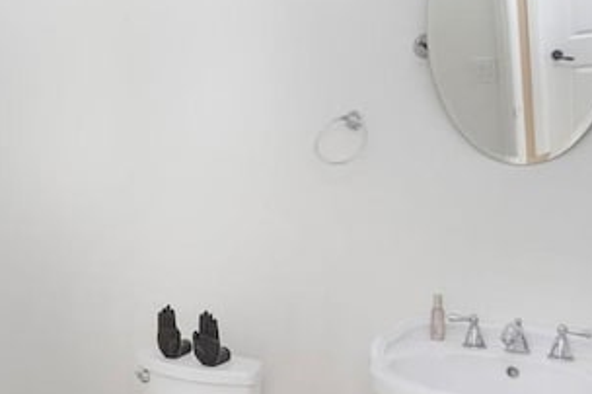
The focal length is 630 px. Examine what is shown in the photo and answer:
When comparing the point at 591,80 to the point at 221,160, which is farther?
the point at 221,160

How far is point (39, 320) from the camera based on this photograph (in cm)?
194

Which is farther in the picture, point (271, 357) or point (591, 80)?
point (271, 357)

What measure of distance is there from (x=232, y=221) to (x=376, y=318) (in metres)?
0.58

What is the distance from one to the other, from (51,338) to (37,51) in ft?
2.94

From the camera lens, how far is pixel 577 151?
153 cm

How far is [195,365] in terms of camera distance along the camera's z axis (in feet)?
6.14

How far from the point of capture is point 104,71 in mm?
2164

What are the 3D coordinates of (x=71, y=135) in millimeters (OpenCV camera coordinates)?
(-729, -195, 2050)

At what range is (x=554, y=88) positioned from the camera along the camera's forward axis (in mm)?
1540

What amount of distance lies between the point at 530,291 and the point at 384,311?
0.41 meters

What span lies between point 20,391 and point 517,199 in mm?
1547

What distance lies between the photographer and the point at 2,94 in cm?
186

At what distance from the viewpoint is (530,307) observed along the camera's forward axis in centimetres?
157

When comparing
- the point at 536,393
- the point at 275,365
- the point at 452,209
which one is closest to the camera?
the point at 536,393

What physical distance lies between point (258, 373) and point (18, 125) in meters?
1.03

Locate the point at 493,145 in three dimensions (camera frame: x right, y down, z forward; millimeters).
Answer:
(502, -128, 1615)

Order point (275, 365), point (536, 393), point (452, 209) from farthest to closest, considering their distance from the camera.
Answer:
point (275, 365), point (452, 209), point (536, 393)

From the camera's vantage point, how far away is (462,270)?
1.67 meters

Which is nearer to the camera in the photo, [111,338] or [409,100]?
[409,100]

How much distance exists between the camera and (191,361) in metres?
1.90

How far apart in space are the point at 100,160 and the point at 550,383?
154 cm

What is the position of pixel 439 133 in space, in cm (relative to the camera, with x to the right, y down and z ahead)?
(38, -17, 171)
